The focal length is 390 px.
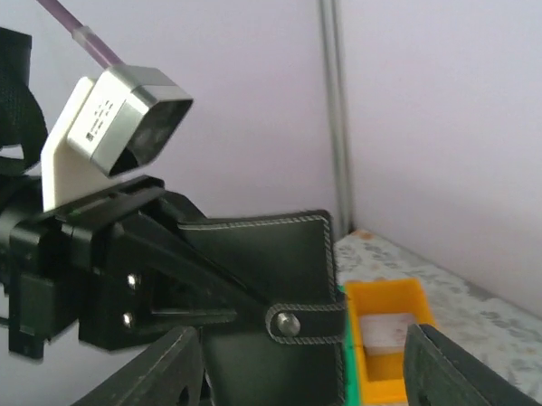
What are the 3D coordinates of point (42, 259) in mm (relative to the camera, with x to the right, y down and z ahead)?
(-89, 22, 159)

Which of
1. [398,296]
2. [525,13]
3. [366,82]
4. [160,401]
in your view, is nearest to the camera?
[160,401]

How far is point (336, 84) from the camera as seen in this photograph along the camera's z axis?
74.0cm

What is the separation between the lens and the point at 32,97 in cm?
21.0

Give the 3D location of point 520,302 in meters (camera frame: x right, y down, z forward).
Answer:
(0.420, 0.167, 0.617)

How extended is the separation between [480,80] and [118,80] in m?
0.518

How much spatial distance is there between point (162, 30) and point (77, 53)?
0.115m

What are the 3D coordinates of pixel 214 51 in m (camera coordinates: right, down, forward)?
(-0.084, -0.230, 0.597)

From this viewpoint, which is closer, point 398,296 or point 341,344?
point 341,344

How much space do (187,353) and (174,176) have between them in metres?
0.563

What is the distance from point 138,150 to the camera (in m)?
0.180

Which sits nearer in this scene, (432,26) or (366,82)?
(432,26)

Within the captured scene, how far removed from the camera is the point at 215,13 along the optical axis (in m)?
0.579

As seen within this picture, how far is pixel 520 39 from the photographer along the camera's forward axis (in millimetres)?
457

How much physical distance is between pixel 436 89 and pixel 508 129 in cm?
12.5

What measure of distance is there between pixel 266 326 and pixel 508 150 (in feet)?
1.645

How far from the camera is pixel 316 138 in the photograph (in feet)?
2.556

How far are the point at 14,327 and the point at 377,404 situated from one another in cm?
50.1

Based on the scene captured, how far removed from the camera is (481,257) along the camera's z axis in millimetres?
644

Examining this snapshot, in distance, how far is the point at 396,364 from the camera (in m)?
0.574

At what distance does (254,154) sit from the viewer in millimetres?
704

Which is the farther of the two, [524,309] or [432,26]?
[524,309]

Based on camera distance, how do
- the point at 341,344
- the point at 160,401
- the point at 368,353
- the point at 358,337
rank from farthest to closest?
the point at 368,353, the point at 358,337, the point at 341,344, the point at 160,401
